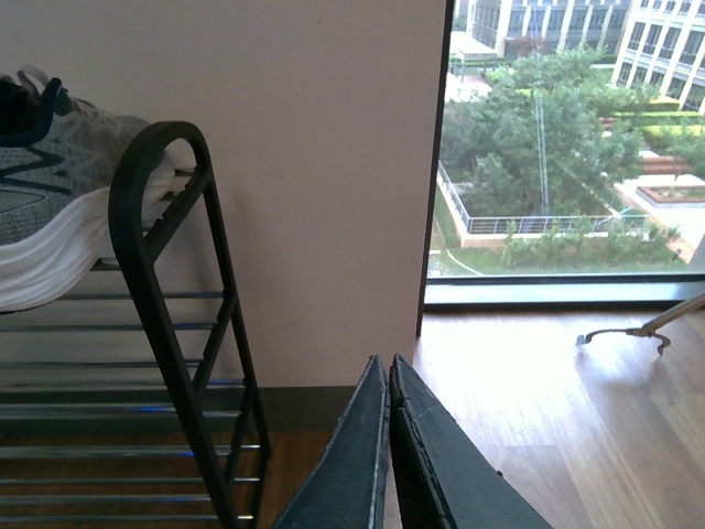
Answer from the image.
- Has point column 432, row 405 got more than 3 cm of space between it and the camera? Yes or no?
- Yes
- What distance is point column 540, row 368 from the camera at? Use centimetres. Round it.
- 92 cm
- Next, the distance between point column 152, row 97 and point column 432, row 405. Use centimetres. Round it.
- 48 cm
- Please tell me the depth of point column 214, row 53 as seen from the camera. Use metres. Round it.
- 0.43 m
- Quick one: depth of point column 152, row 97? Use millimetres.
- 455 mm
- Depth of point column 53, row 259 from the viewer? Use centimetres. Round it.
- 26 cm
